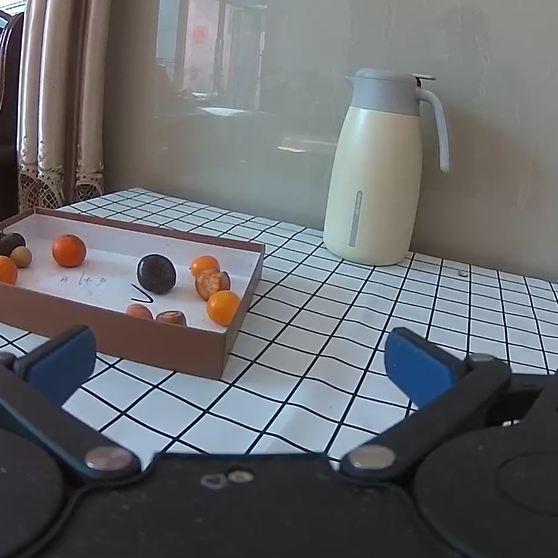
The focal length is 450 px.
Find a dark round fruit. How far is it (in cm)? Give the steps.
Pixel: (154, 273)
Edge pixels: (137, 274), (176, 274)
Size in the image = 176 − 137 = 39 px
Real size ≈ 4.3 cm
Distance = focal length × real size / size in the image = 450 × 4.3 / 39 = 49.6 cm
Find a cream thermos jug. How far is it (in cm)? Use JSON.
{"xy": [377, 167], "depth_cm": 58.2}
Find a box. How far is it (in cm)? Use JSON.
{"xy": [50, 297], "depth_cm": 36.6}
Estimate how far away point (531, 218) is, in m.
0.607
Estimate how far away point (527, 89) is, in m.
0.570
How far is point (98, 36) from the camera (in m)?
0.834
